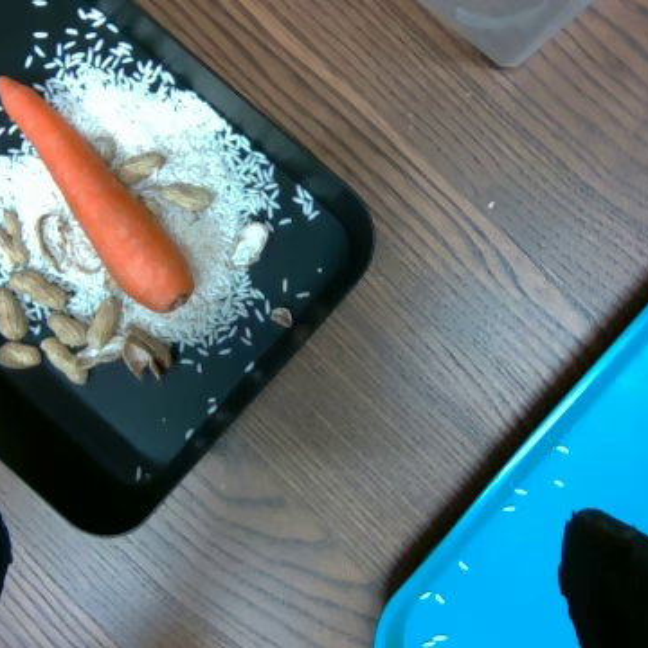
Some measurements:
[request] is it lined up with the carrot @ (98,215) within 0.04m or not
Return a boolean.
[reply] False
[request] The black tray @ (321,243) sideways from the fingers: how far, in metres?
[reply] right 0.016
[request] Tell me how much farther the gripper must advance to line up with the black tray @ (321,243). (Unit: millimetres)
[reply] 186
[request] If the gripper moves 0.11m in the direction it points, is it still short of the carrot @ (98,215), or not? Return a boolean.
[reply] True
